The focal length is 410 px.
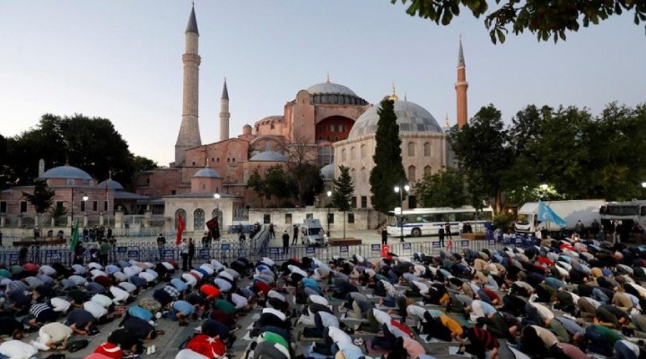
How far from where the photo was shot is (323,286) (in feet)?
45.2

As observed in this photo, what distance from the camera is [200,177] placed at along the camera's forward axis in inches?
1690

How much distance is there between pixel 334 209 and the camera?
121 feet

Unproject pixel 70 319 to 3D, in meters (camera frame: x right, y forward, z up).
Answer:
(-5.34, 8.70, -2.95)

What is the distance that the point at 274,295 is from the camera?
998 cm

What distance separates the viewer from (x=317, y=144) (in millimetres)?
61812

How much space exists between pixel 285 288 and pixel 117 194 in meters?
42.4

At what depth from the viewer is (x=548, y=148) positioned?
27.9 m

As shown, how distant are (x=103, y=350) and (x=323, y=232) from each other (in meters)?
19.6

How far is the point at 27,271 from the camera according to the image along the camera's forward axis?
510 inches

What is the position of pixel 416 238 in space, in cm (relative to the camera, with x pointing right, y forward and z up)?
(644, 2825, -404)

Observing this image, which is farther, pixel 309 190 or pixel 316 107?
pixel 316 107

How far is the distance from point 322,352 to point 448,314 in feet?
15.0

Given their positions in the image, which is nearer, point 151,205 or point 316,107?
point 151,205

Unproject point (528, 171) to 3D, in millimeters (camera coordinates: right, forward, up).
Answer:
(14521, 29125, 540)

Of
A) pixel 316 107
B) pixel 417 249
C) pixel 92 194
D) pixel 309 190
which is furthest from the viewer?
pixel 316 107

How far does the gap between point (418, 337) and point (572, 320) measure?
3295mm

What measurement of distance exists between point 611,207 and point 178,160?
172ft

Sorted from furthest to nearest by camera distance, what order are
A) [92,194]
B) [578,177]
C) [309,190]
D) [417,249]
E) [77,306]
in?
1. [309,190]
2. [92,194]
3. [578,177]
4. [417,249]
5. [77,306]

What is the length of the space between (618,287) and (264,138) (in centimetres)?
5323

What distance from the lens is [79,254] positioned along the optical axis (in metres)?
16.3

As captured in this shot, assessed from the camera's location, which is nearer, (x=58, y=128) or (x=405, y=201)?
(x=405, y=201)

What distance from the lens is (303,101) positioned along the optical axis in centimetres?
6356
